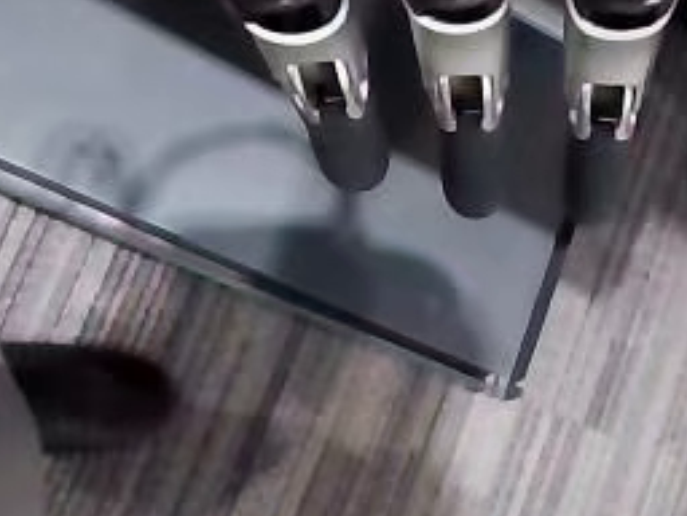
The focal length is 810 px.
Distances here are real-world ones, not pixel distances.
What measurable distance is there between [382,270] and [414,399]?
0.15m

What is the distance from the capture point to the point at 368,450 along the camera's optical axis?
59.3 centimetres

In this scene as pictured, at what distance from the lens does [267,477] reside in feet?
1.90

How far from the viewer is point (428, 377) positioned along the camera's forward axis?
2.004 ft

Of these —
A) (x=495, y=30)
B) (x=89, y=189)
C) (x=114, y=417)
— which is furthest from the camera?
(x=114, y=417)

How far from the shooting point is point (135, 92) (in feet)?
1.56

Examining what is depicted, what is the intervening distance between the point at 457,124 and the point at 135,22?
35.6cm

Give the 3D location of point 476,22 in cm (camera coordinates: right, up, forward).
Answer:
(2.1, 3.6, 13.2)

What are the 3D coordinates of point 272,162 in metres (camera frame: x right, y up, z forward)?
(-0.035, 0.050, 0.489)

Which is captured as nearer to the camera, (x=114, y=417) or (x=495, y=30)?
(x=495, y=30)

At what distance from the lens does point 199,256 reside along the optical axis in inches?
18.58

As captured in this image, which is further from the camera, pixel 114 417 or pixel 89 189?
pixel 114 417

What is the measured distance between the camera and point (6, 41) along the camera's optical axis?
0.47 metres

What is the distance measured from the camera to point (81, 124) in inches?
18.46

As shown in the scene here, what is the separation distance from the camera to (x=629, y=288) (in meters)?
0.65

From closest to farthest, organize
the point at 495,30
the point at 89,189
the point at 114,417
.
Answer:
the point at 495,30 < the point at 89,189 < the point at 114,417

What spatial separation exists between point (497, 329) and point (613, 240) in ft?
0.71

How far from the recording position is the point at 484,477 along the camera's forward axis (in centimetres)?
60.2

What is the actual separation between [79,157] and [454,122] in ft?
1.12

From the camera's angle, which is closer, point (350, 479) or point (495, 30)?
point (495, 30)

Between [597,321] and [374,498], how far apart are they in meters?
0.23

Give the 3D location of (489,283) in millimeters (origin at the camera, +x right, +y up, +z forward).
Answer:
(87, -14, 497)

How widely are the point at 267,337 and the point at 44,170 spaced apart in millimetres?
184
